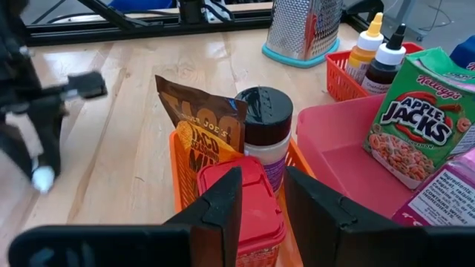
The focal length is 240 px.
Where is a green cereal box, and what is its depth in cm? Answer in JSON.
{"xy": [421, 133], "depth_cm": 21.9}
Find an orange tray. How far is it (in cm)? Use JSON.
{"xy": [185, 185], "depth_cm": 21.3}
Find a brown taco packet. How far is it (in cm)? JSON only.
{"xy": [206, 115], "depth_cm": 17.2}
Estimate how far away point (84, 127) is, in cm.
32.6
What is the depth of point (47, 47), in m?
0.500
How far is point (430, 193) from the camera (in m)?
0.134
